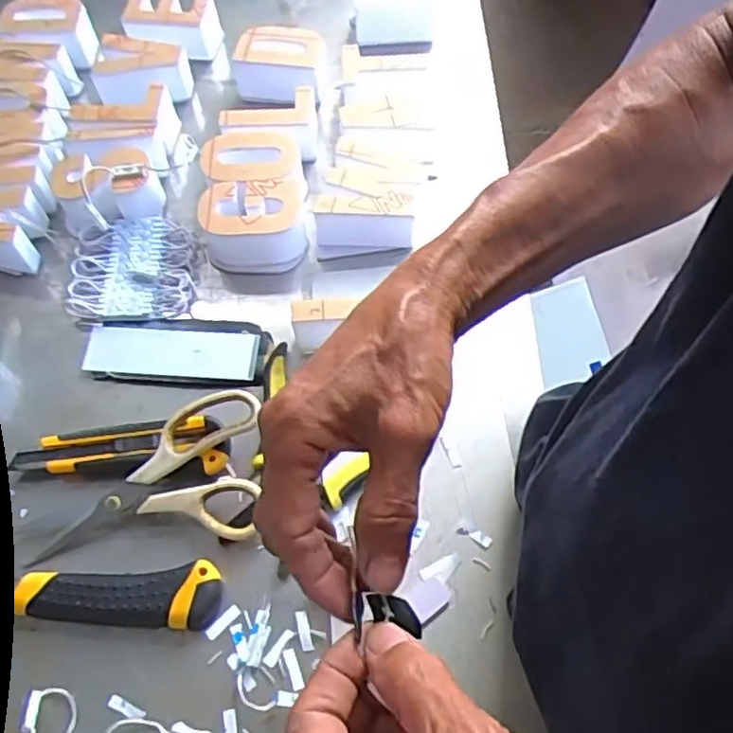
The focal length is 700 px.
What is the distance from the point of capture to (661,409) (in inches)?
11.02

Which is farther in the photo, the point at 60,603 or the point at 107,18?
the point at 107,18

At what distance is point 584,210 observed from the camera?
1.083 feet

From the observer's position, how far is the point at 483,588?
46.2 cm

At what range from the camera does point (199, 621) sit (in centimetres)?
45.8

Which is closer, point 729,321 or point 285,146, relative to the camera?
point 729,321

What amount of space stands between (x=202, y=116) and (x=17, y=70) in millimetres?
171

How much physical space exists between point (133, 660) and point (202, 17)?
0.59 metres

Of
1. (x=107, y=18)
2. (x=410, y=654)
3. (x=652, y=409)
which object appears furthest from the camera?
(x=107, y=18)

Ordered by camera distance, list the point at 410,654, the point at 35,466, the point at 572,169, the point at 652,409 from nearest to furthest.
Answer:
the point at 410,654 → the point at 652,409 → the point at 572,169 → the point at 35,466

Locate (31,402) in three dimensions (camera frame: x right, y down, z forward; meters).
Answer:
(-0.262, 0.028, 0.546)

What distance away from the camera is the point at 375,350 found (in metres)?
0.28

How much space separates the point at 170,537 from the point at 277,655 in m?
0.11

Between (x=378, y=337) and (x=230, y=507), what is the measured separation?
26.8 cm

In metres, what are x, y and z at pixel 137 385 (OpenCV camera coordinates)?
(-0.178, 0.015, 0.542)

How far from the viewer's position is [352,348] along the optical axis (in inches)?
11.02

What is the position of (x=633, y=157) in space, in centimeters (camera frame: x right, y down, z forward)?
(12.7, -9.9, 33.2)

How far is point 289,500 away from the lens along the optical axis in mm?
271

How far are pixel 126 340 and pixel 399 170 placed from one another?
0.928 feet

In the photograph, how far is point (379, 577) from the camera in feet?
0.90

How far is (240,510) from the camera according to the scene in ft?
1.62

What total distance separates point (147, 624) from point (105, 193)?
0.35 meters

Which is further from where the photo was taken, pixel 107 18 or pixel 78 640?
pixel 107 18
